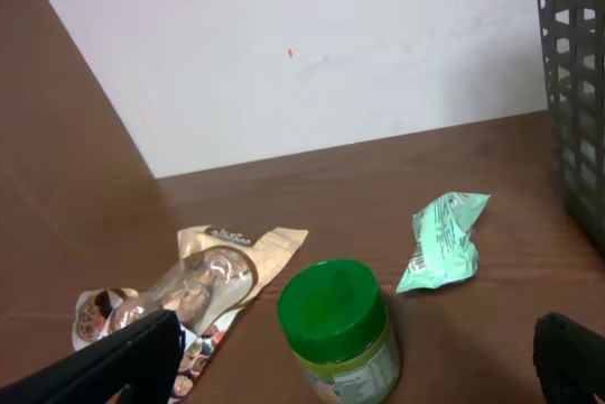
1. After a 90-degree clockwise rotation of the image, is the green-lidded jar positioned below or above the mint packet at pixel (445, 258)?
Above
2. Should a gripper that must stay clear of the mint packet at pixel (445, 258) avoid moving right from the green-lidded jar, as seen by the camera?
Yes
